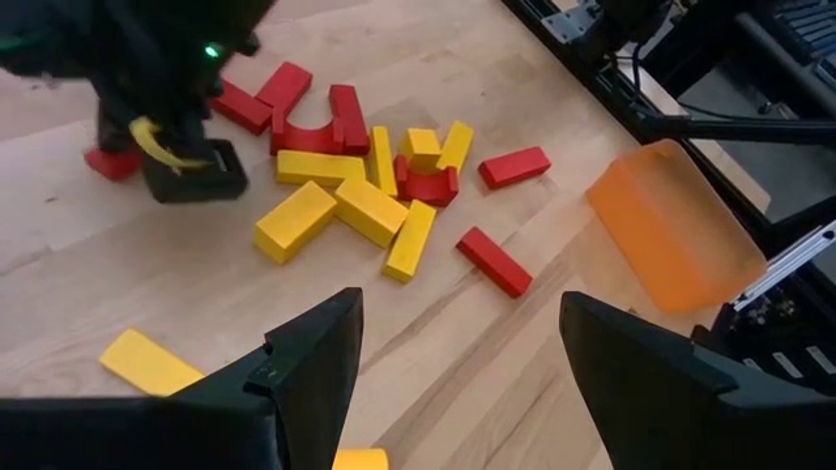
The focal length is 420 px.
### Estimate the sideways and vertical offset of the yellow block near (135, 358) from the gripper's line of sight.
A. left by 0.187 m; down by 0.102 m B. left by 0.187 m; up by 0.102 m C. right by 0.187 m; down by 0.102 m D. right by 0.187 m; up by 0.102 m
A.

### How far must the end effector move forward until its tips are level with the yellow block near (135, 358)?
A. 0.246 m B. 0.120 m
B.

